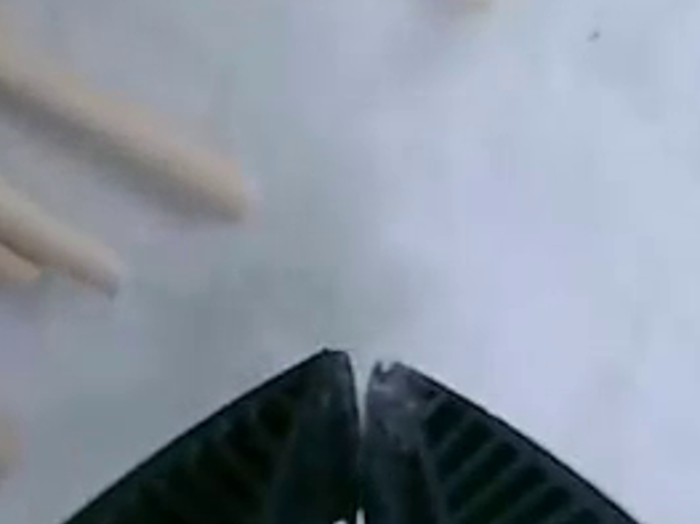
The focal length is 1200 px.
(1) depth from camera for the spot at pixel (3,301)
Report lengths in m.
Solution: approximately 0.140 metres
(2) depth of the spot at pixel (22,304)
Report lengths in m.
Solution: approximately 0.141 metres
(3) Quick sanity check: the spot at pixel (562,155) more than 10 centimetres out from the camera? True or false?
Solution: true
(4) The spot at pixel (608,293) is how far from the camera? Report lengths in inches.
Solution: approximately 5.8 inches
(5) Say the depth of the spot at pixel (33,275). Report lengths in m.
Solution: approximately 0.140 metres
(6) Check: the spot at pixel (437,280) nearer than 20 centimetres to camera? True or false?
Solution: true
